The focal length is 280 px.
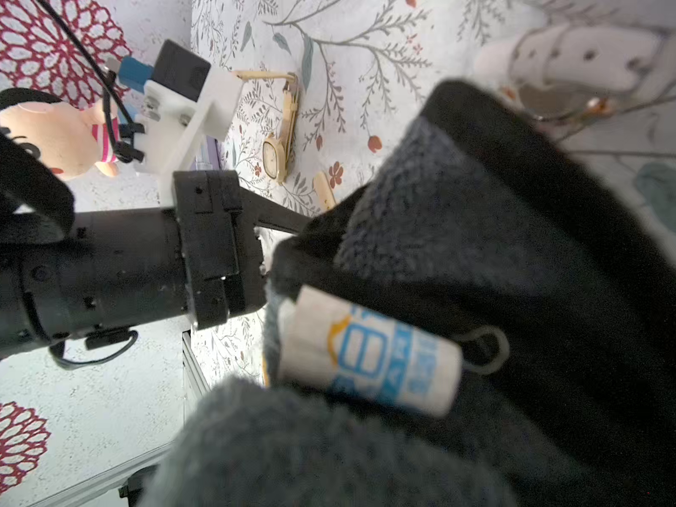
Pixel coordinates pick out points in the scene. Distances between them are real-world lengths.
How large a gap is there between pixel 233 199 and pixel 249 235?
25 millimetres

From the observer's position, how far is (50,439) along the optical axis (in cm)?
52.5

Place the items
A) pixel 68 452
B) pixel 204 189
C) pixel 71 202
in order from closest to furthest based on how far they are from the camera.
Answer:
1. pixel 71 202
2. pixel 204 189
3. pixel 68 452

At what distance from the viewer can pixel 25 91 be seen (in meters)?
0.32

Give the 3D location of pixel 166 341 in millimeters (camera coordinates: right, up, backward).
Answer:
(-388, -185, -622)

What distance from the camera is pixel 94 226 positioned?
11.9 cm

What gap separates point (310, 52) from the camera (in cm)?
21.8

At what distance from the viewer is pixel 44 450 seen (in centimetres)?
52.4

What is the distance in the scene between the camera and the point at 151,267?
125mm

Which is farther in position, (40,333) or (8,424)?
(8,424)

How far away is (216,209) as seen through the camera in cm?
12.6

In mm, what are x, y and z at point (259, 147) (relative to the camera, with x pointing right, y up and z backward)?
(-84, 105, -294)

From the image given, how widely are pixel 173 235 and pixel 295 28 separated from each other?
197 millimetres

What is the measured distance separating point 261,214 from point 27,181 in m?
0.10

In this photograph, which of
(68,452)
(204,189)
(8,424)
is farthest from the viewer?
(68,452)

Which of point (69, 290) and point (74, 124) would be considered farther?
point (74, 124)

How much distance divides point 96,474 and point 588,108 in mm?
939

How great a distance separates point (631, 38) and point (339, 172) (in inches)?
6.08

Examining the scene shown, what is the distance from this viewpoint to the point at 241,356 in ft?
1.23

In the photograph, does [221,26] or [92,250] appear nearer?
[92,250]

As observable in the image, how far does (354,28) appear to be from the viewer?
182 millimetres

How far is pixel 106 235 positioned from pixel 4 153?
0.05m

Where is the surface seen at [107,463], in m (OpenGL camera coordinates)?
(-0.515, -0.436, -0.610)
